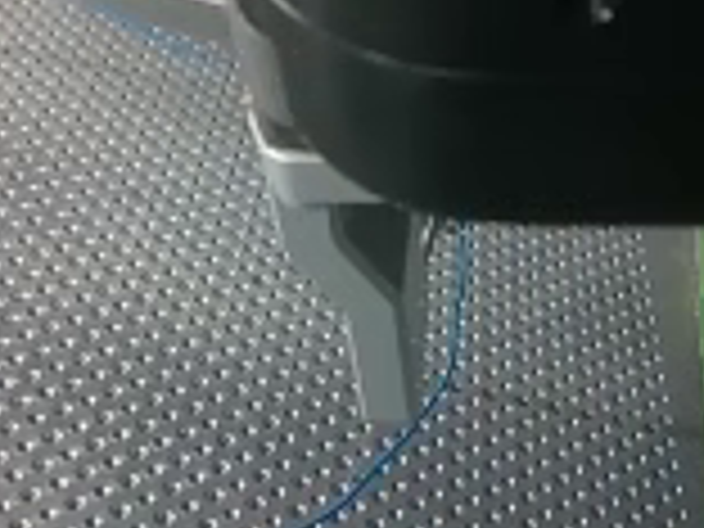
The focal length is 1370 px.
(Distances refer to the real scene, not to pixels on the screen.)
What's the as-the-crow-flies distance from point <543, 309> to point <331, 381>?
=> approximately 0.170 m
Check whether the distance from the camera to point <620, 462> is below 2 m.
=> yes
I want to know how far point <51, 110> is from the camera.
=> approximately 0.924 m
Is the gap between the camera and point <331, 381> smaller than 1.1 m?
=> yes
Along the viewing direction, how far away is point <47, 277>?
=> approximately 0.788 m
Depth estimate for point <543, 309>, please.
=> approximately 0.866 m
